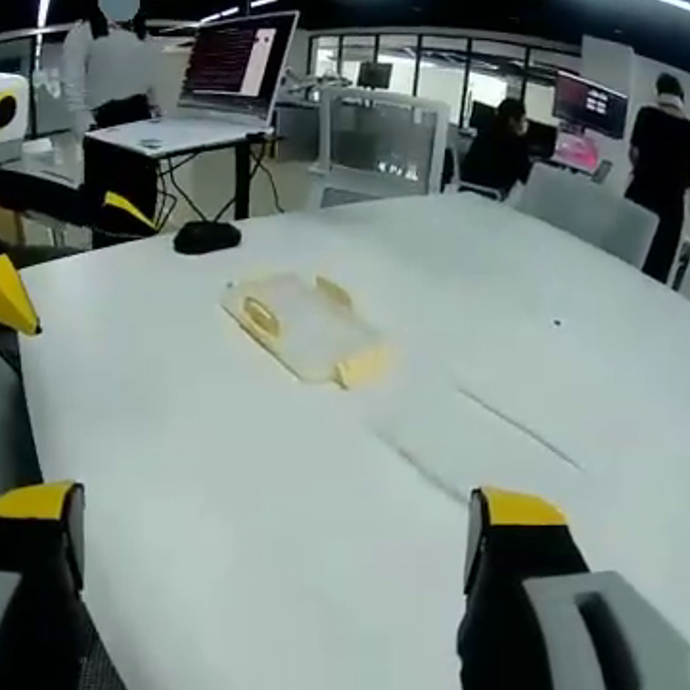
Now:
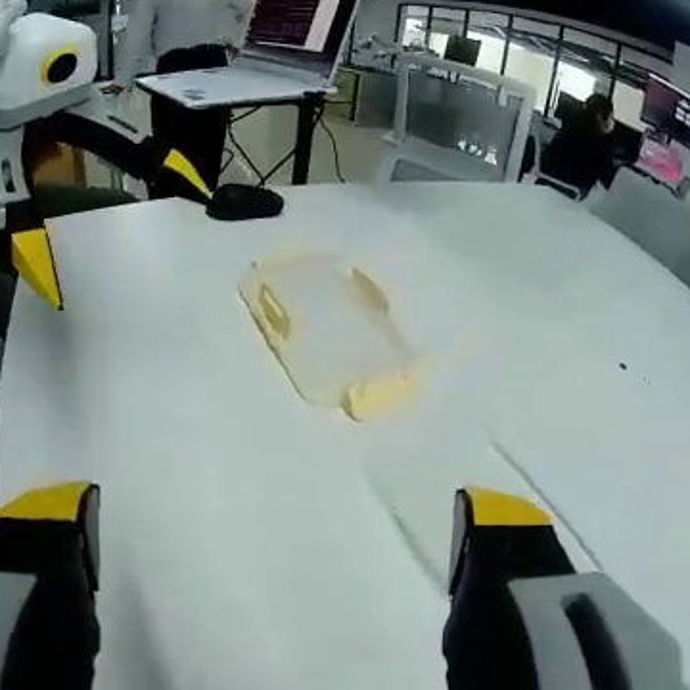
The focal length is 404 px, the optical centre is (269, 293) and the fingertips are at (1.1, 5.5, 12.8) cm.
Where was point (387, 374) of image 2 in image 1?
[361, 351]
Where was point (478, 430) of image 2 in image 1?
[446, 382]
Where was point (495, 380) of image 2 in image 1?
[452, 346]
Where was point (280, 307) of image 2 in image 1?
[268, 312]
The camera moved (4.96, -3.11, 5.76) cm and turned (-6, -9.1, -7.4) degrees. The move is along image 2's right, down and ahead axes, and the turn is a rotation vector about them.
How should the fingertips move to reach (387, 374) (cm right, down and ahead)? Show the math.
Match in image 1: (361, 351)
Lens distortion: small
Without the rotation = (361, 351) rotated by (6, 9.1, 7.4) degrees = (424, 326)
Shift in y = 326 − 374 = -48 px
Pixels from centre = 326 − 293 = 33 px
Depth = (focal length × move down − pixels from centre × move ahead) ÷ shift = (404 × (-3.11) − 33 × 5.76) ÷ (-48) = (-1256.44 − 190.08) ÷ (-48) = -1446.52 ÷ (-48) = 30.1 cm
Right of the camera ≈ 9.2 cm
Down from the camera ≈ 6.3 cm
From the fingertips = (right, down, depth) − fingertips = (9.2, 6.3, 30.1) − (1.1, 5.5, 12.8) = (8.1, 0.8, 17.3) cm
Is that point where the fingertips would close? no
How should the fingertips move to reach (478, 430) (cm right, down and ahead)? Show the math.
Match in image 1: (446, 382)
Lens distortion: too large to triangulate
Estimated depth ≈ 26.4 cm
Right of the camera ≈ 15.8 cm
Down from the camera ≈ 10.3 cm
From the fingertips = (right, down, depth) − fingertips = (15.8, 10.3, 26.4) − (1.1, 5.5, 12.8) = (14.7, 4.8, 13.6) cm
Is that point where the fingertips would close? no
